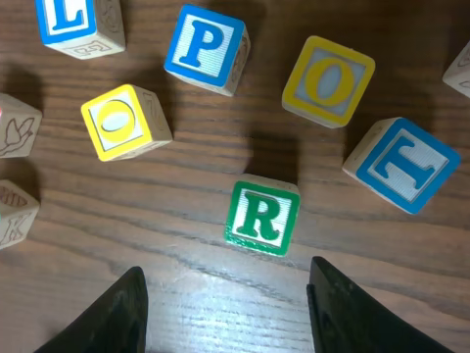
Query: Tell me whether the light-wood cube near (122, 114) is left or right of the end effector.
Result: Left
Query: Horizontal alignment with the yellowish cube near (334, 70) requires moving which way, left or right?
Result: Right
Query: what correction lines the end effector up with the green-lettered cube near (264, 197)? horizontal and vertical
No need to be exact.
Result: Right 20 millimeters, then up 3 millimeters
Query: How far is the green-lettered cube near (264, 197) beyond where the jaws currently end, along the gripper axis? No need to be exact.
Result: ~53 millimeters
